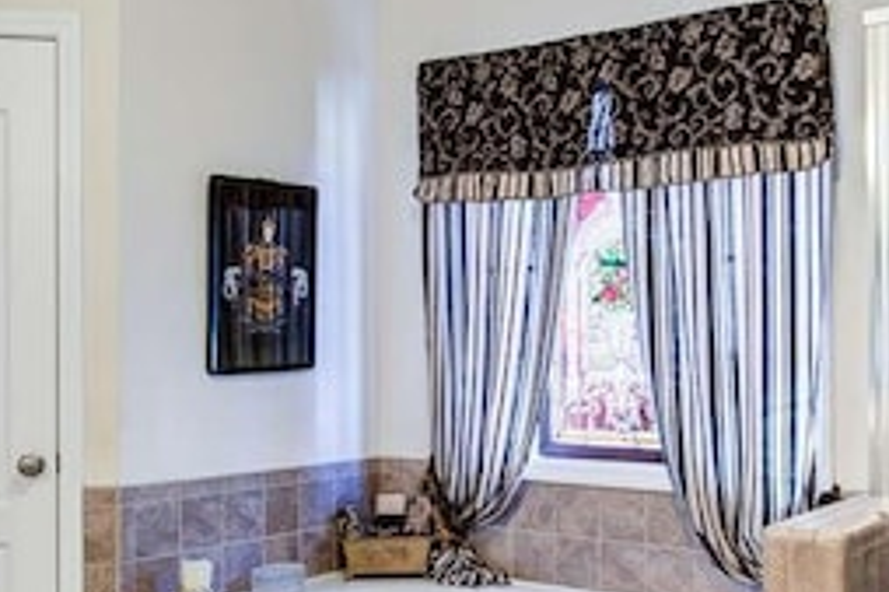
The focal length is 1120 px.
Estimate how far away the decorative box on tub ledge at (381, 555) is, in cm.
367.2
